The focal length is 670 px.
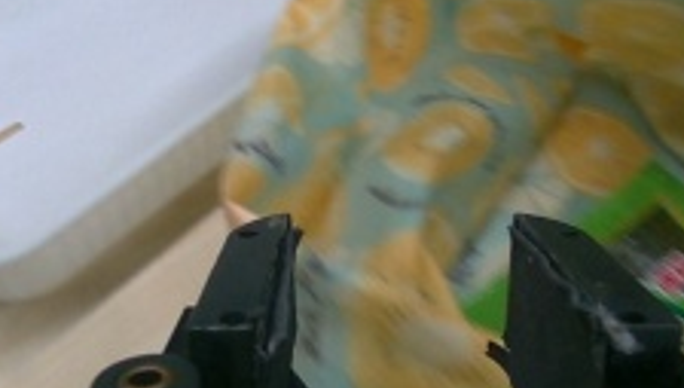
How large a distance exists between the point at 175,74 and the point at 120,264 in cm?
9.5

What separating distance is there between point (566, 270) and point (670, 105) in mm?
220

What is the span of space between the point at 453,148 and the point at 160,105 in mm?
130

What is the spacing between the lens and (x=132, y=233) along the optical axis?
0.252m

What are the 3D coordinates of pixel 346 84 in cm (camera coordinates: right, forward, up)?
(0.2, 22.4, 3.7)

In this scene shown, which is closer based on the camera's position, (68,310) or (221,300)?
(221,300)

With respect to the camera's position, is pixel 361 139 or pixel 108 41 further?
pixel 108 41

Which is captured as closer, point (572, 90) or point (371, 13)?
point (371, 13)

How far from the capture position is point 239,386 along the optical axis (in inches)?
2.89

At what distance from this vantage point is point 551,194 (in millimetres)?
272

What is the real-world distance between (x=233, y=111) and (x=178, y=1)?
105mm

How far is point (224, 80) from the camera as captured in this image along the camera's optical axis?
0.301 meters

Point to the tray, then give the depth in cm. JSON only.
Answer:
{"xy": [25, 22], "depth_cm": 30.4}

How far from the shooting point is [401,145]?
0.768 feet

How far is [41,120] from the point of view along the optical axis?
0.273 metres

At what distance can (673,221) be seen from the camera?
0.264m

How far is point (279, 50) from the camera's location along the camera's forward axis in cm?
20.8

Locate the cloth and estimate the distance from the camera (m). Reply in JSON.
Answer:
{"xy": [621, 114], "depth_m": 0.281}

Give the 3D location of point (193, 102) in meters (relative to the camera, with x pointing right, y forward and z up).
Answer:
(-0.064, 0.290, 0.039)
